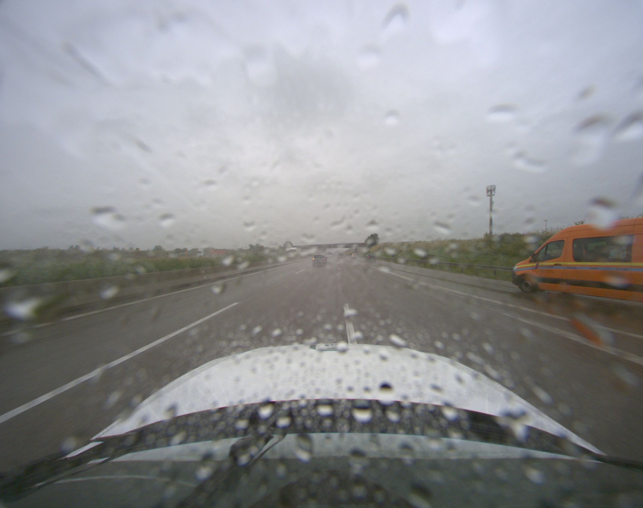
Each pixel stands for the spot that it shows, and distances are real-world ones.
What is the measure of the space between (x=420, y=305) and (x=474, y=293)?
10.7 ft

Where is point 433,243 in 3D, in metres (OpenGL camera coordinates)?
(17.63, 1.49, -39.53)

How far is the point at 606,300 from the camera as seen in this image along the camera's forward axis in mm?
7174

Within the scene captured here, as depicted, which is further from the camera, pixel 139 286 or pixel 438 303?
pixel 139 286

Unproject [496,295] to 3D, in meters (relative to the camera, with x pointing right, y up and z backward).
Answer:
(5.99, -1.50, -8.45)

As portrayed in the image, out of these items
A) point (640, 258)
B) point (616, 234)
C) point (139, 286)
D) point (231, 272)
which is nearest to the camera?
point (640, 258)

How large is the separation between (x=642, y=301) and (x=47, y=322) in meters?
15.1

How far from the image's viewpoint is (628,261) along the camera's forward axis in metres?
6.61

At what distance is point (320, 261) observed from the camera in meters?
27.1

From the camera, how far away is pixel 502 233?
2526 cm

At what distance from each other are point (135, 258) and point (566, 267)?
16937 millimetres

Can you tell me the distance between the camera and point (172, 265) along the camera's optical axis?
12.5 m

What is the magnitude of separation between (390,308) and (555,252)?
22.7 ft

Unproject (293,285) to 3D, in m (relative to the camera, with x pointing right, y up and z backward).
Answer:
(-1.53, -1.54, -11.25)

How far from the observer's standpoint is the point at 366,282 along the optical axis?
39.9 ft

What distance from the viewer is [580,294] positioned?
302 inches

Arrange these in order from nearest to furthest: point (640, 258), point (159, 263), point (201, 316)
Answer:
point (201, 316) < point (640, 258) < point (159, 263)

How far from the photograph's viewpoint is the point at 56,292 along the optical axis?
6994 mm

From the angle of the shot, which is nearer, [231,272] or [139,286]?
[139,286]

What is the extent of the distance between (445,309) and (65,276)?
37.1 ft

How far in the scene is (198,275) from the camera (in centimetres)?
1424

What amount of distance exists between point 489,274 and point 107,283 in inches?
850
